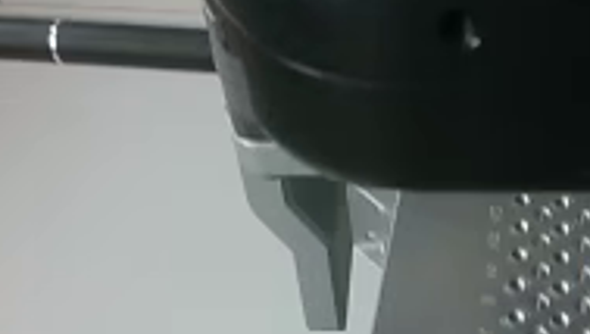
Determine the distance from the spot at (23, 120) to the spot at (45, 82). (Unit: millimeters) ~121 millimeters
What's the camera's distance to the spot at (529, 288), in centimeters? Maybe 41.8 centimeters.
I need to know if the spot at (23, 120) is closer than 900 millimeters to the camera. Nope
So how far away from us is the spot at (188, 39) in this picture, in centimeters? The camera is 66.8 centimeters from the spot at (188, 39).
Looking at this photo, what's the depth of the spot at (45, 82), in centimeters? Around 192.6 centimeters.
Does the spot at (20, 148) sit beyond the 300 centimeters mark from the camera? Nope
